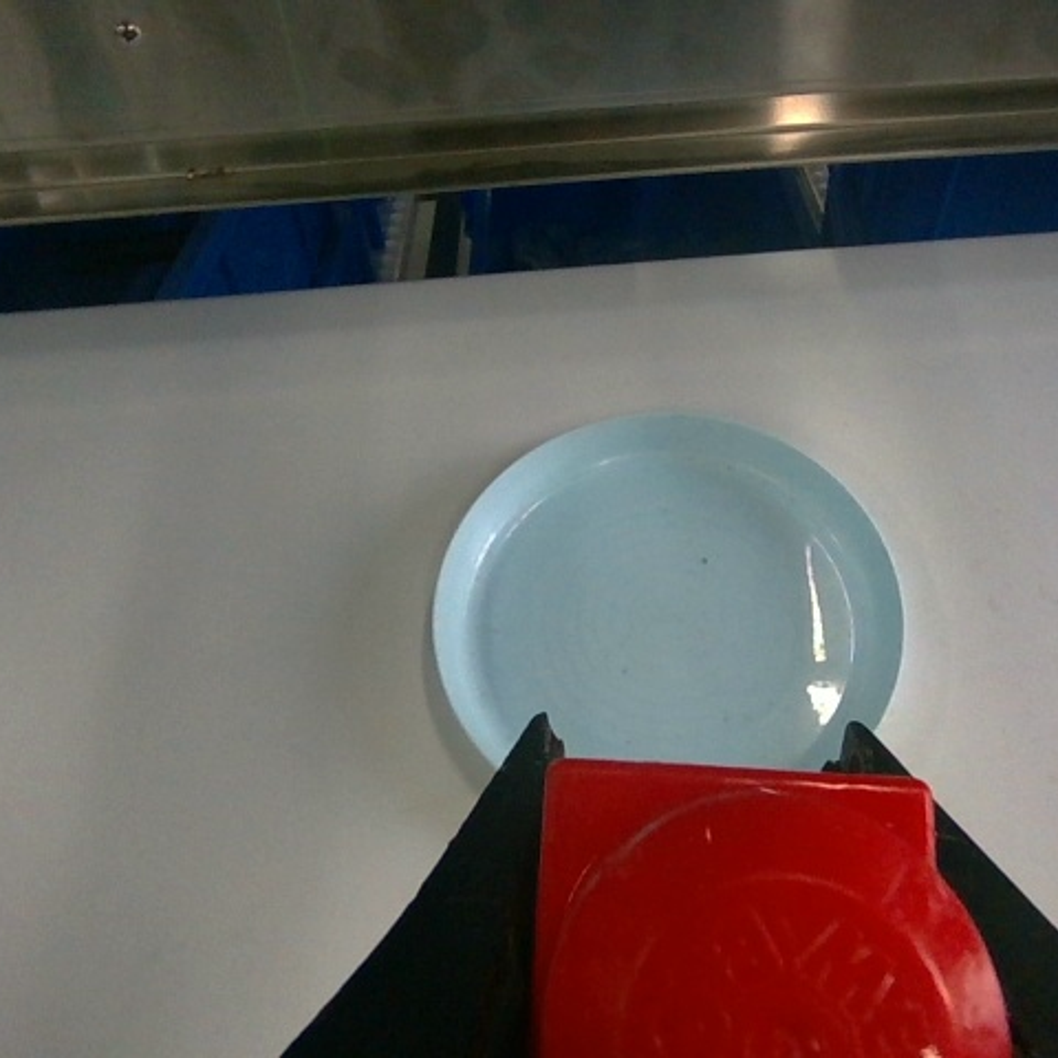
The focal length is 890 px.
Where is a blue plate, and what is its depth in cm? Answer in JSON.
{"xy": [666, 583], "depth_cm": 36.8}
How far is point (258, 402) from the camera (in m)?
0.427
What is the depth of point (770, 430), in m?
0.413
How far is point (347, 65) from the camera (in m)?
0.331
